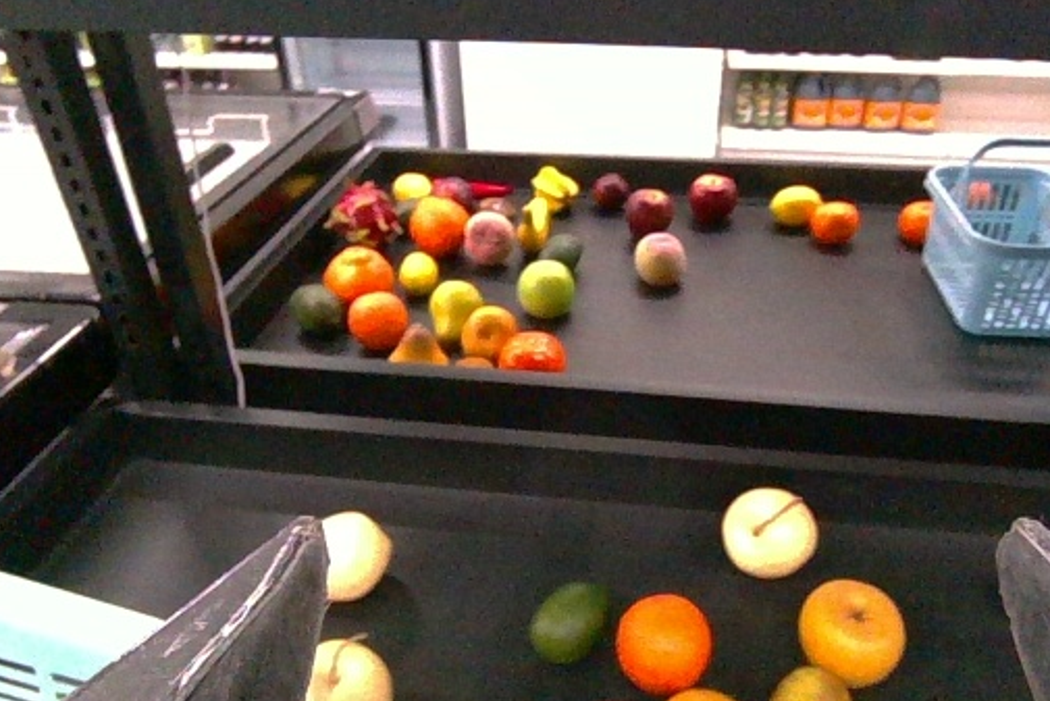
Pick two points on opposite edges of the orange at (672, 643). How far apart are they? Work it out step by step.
Actual size ≈ 7.9 cm
Edges: (616, 643), (712, 643)
Size in pixels = 712 - 616 = 96 px
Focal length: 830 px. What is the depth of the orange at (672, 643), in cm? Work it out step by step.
Depth = focal length · actual size / size in pixels = 830 · 7.9 / 96 = 68.3 cm
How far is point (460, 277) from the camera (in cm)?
134.1
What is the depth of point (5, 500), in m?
0.791
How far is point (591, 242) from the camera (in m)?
1.478
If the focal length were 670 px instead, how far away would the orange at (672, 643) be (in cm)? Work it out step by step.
Depth = focal length · actual size / size in pixels = 670 · 7.9 / 96 = 55.1 cm
